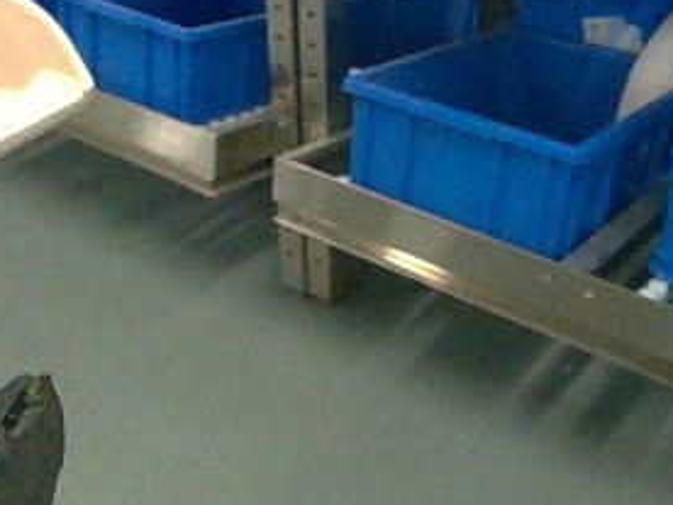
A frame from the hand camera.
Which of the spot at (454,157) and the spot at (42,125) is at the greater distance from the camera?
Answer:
the spot at (454,157)
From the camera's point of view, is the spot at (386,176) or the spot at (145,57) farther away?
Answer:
the spot at (145,57)
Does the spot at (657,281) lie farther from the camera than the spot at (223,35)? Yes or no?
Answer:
no
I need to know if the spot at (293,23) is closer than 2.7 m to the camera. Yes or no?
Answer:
yes
